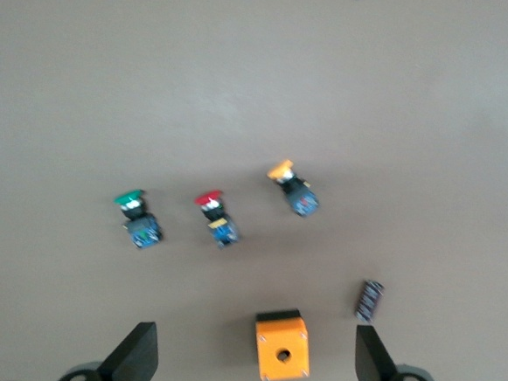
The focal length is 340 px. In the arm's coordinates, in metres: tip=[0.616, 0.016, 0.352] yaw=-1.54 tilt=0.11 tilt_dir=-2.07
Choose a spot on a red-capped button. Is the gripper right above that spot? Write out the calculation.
Red-capped button: at (206, 197)
Going straight down, the gripper lands at: (249, 210)
Error right in the image: about -0.058 m
Error up in the image: about 0.024 m
Image right, in the arm's axes = (cos(yaw), sin(yaw)) = (cos(-1.54), sin(-1.54)) = (0.031, -1.000)
Image up, in the arm's axes = (-sin(yaw), cos(yaw)) = (1.000, 0.031)
Move = error right * image right + error up * image up = -0.058 * (0.031, -1.000) + 0.024 * (1.000, 0.031) = (0.022, 0.059) m
Target = tip + move = (0.616, 0.016) + (0.022, 0.059) = (0.638, 0.075) m
Length of the move = sqrt(0.022^2 + 0.059^2) = 0.063 m
Lined up (within 0.02 m)? 0.063 >= 0.02, so no
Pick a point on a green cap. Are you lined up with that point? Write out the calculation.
Green cap: at (135, 195)
Going straight down, the gripper lands at: (249, 210)
Error right in the image: about -0.157 m
Error up in the image: about 0.030 m
Image right, in the arm's axes = (cos(yaw), sin(yaw)) = (cos(-1.54), sin(-1.54)) = (0.031, -1.000)
Image up, in the arm's axes = (-sin(yaw), cos(yaw)) = (1.000, 0.031)
Move = error right * image right + error up * image up = -0.157 * (0.031, -1.000) + 0.030 * (1.000, 0.031) = (0.025, 0.158) m
Target = tip + move = (0.616, 0.016) + (0.025, 0.158) = (0.641, 0.174) m
Length of the move = sqrt(0.025^2 + 0.158^2) = 0.160 m
Lined up (within 0.02 m)? 0.160 >= 0.02, so no
